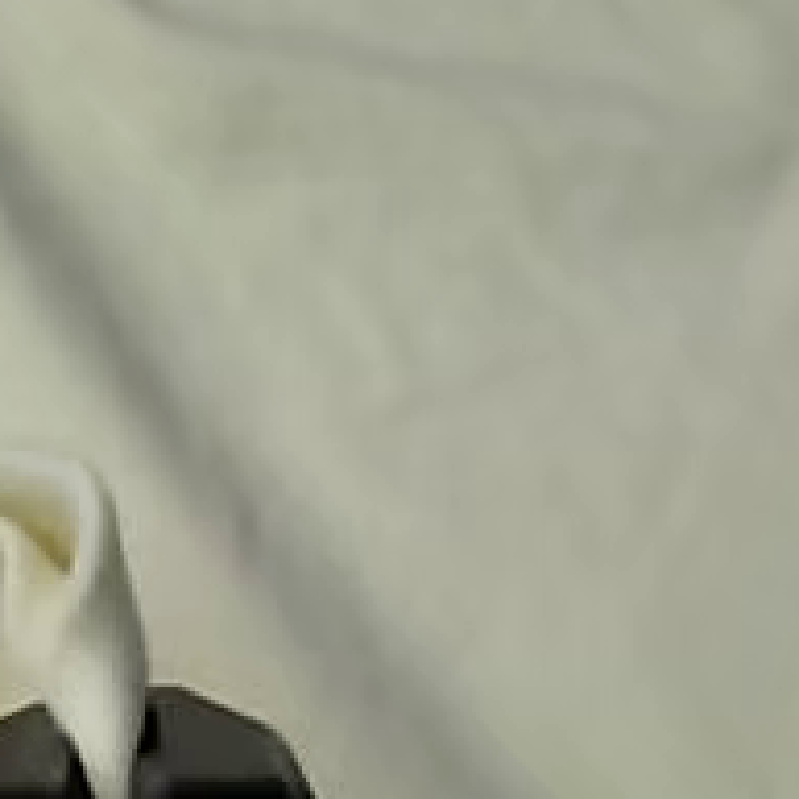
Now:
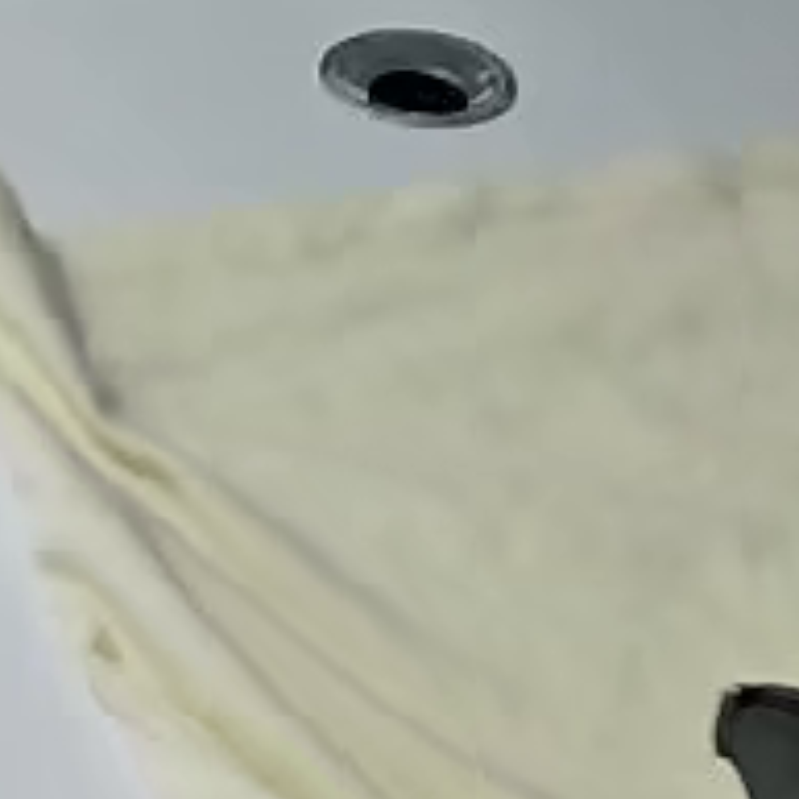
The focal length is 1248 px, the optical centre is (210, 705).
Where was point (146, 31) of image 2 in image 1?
out of view
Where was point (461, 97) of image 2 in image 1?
out of view
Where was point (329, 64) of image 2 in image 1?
out of view
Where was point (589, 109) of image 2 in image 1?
out of view
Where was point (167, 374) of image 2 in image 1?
out of view
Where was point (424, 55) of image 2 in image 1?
out of view
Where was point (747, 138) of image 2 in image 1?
out of view
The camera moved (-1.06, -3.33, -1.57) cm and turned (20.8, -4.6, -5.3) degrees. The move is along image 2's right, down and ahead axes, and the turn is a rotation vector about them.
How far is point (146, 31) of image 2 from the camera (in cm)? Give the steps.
Match in image 1: out of view, so can't triangulate
Estimated depth ≈ 42.0 cm
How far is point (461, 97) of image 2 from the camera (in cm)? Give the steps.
Match in image 1: out of view, so can't triangulate
Estimated depth ≈ 39.7 cm
